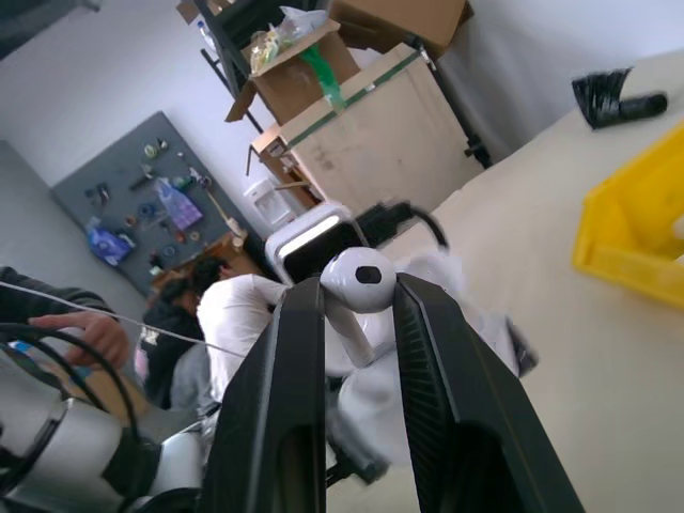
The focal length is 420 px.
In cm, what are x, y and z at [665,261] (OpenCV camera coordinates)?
(22.6, 0.4, 28.9)

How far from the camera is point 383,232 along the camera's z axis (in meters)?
0.23

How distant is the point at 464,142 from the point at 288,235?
3.189 feet

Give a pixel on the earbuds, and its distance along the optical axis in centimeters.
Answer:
(357, 281), 10.0 centimeters

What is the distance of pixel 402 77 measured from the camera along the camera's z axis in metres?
1.02

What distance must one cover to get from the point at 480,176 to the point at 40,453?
80.9cm

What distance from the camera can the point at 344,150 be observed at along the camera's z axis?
106.1cm

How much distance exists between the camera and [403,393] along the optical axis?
3.28 inches

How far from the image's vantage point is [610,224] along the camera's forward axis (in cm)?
35.1

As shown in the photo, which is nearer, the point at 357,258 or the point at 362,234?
the point at 357,258

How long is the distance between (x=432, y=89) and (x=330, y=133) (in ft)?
0.89

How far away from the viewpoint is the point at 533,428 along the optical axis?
0.06 meters

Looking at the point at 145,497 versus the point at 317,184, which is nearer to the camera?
the point at 145,497

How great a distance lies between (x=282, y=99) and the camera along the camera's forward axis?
3.458 ft

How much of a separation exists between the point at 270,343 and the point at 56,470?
0.27 m

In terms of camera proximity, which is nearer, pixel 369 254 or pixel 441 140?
pixel 369 254

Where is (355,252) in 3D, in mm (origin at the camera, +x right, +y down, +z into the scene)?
(4, -1, 105)

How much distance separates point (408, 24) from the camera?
0.99 meters
